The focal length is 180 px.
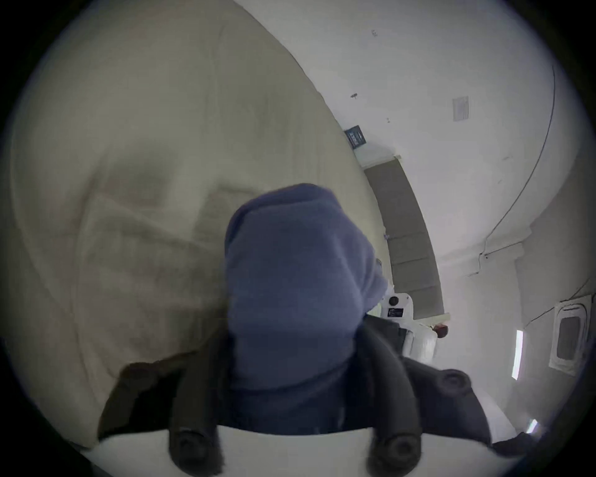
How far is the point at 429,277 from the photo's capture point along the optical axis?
2.516ft

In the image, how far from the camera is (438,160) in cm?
114.9

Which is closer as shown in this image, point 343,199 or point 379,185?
point 343,199

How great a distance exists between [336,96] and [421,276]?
113.7cm

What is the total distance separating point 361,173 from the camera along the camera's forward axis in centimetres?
95.4

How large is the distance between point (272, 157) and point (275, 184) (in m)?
0.03

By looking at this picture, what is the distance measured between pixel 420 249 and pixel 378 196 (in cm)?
45.8

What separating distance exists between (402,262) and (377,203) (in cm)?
42.3

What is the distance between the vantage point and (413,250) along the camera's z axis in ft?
2.83

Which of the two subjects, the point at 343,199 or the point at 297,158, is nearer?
the point at 297,158

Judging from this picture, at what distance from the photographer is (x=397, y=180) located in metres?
1.07

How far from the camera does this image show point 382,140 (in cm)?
108.5

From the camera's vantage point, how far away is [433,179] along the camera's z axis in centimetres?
136.3

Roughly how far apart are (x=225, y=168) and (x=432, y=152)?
66.29 inches

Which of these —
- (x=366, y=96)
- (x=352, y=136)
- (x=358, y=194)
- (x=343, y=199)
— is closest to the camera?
(x=343, y=199)

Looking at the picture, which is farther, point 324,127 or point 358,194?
point 358,194

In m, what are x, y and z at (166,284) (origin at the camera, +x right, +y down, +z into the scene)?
(-0.064, 0.022, 0.068)

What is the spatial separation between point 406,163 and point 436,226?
1.65 meters

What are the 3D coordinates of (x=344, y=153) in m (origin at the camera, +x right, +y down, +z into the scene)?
(0.183, -0.342, 0.633)

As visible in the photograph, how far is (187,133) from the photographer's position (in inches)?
3.41

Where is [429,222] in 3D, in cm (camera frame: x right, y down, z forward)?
(194.1, -24.4, 213.7)

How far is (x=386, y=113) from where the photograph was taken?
87.7 centimetres

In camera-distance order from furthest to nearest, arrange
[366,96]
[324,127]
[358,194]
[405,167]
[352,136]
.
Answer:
1. [405,167]
2. [352,136]
3. [366,96]
4. [358,194]
5. [324,127]
